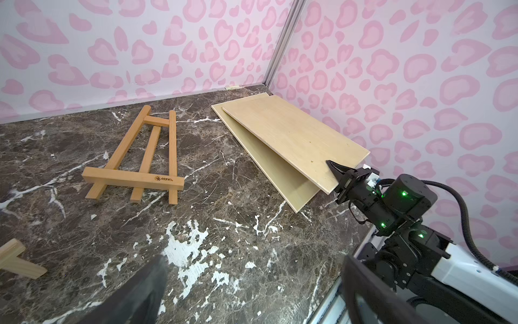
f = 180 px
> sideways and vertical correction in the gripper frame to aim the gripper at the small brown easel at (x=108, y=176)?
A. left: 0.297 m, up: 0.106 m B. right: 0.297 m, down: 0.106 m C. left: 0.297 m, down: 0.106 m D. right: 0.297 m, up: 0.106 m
C.
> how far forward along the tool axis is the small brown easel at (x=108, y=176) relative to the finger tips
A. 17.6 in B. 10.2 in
B.
